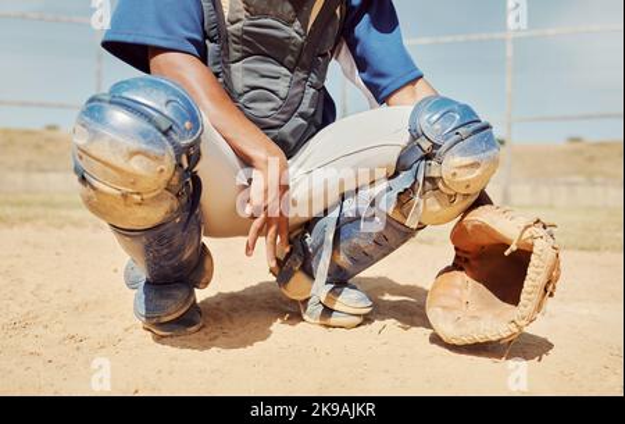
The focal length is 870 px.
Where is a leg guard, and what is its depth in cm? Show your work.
Position in the image: (147, 193)
Edge pixels: (125, 82), (178, 332)
Apparent size = sqrt((178 - 125)^2 + (332 - 82)^2) = 256 px
Actual size: about 36.9 cm
Depth = focal length * actual size / apparent size = 870 * 36.9 / 256 = 125.4 cm
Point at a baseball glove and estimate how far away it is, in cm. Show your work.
Position in the image: (495, 278)
Edge pixels: (449, 342), (534, 220)
Apparent size = sqrt((534 - 449)^2 + (342 - 220)^2) = 149 px
Actual size: about 24.3 cm
Depth = focal length * actual size / apparent size = 870 * 24.3 / 149 = 141.9 cm
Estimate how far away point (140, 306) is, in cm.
141.7
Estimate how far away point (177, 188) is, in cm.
127.2
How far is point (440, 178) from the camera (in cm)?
138.0
